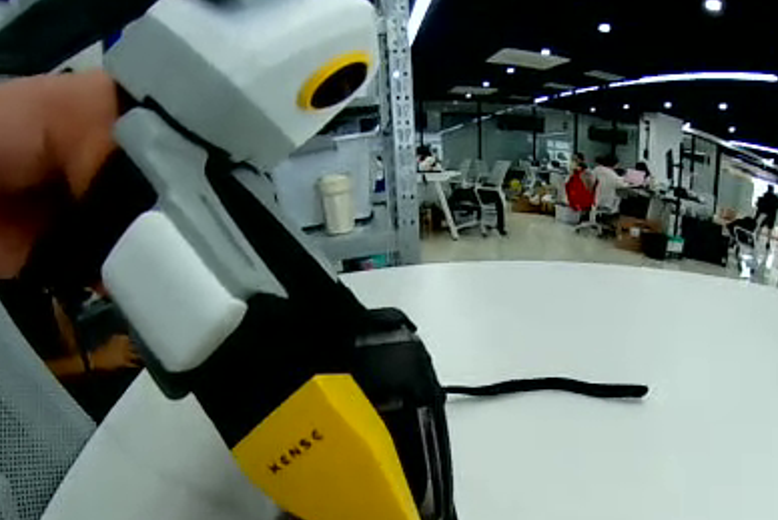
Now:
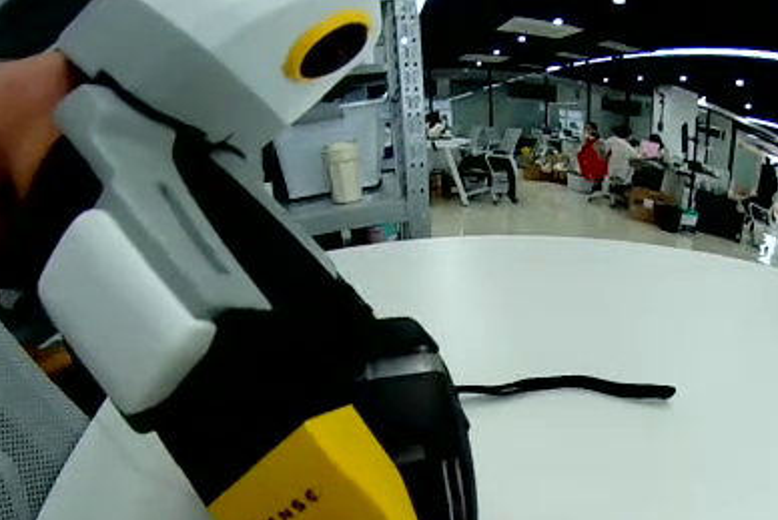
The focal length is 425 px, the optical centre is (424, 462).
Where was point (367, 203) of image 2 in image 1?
[360, 235]
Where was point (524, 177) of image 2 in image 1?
[512, 209]
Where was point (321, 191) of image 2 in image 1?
[315, 223]
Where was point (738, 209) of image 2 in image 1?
[724, 233]
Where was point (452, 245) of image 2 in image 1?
[441, 271]
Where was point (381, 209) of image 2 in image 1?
[373, 240]
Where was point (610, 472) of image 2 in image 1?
[592, 463]
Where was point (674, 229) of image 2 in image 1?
[661, 256]
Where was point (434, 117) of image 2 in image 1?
[424, 150]
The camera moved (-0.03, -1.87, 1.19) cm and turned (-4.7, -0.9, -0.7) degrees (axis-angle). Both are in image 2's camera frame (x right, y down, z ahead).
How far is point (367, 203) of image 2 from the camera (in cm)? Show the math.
Match in image 1: (360, 235)
Lens distortion: too large to triangulate
Depth by eye ≈ 81.4 cm
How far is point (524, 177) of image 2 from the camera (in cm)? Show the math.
Match in image 1: (512, 209)
Lens distortion: too large to triangulate
Depth by eye ≈ 447.1 cm
